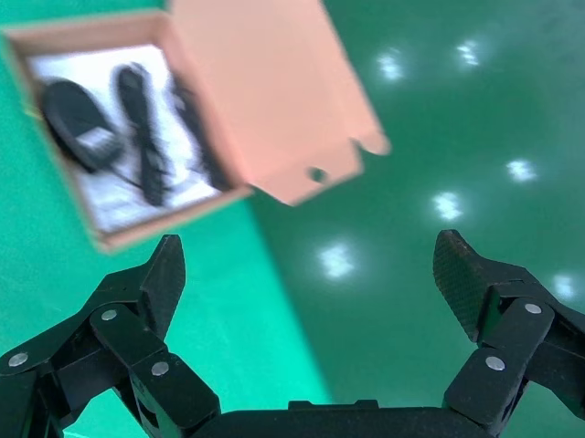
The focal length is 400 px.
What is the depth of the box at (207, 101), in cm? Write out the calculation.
True size ≈ 41.0 cm
Edge pixels: (46, 141), (350, 66)
Size in the image = √((350 − 46)² + (141 − 66)²) = 313 px
Depth = focal length × true size ÷ size in the image = 400 × 41.0 ÷ 313 = 52.4 cm
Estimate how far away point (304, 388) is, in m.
0.524
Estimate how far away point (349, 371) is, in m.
0.564
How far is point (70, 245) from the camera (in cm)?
42.6
